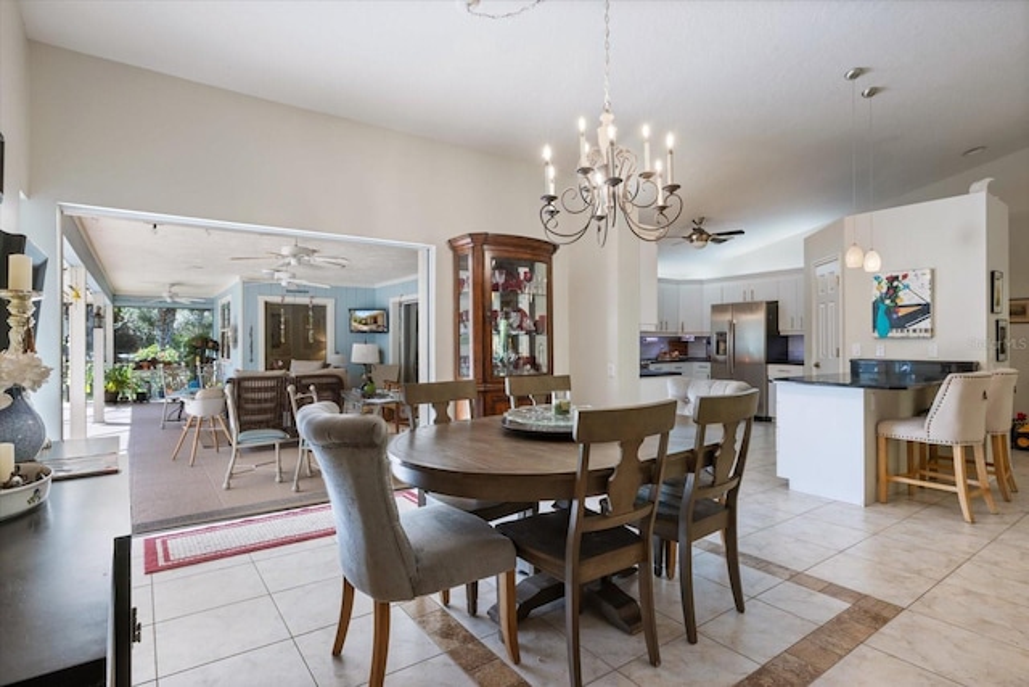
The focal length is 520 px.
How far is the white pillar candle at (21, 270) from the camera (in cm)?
152.9
